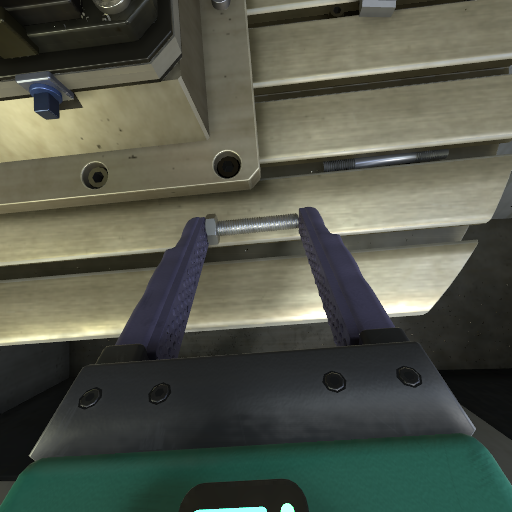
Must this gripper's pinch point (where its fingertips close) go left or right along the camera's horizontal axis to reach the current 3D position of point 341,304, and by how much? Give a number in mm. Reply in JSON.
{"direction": "right", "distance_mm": 30}

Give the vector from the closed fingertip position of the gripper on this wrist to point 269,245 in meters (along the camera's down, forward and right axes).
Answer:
(0.011, 0.059, 0.013)

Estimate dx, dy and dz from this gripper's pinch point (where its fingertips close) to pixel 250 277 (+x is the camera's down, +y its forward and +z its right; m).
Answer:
(0.036, 0.037, -0.002)

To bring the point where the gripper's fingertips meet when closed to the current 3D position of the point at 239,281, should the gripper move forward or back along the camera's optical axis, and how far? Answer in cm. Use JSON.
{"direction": "forward", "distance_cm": 3.8}

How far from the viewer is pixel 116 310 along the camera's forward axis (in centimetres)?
20.8

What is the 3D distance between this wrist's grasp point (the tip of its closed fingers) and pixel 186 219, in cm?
6.9

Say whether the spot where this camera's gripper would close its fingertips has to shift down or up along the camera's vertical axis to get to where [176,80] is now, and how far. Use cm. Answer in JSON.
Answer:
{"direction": "up", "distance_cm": 8.4}

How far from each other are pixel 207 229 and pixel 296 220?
0.178 feet

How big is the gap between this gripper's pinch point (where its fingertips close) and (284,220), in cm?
2.0

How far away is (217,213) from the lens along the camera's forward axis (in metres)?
0.209

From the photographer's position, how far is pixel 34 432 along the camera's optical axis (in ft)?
1.715

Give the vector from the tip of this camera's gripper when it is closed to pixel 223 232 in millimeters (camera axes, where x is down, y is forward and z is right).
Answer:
(5, -5, -18)

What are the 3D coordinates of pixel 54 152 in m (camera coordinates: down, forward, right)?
(-0.075, 0.192, -0.146)

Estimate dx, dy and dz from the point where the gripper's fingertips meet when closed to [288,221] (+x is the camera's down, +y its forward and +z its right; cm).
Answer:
(-0.1, -0.5, 2.2)

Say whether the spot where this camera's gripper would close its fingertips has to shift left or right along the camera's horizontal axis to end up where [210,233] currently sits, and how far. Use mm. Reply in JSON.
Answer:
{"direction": "left", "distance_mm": 25}

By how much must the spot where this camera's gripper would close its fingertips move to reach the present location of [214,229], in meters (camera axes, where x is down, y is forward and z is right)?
(0.004, -0.010, -0.023)

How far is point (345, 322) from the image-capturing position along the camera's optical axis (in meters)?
0.082

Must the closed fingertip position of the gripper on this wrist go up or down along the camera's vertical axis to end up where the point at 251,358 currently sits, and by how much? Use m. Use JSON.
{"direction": "down", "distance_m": 0.044}
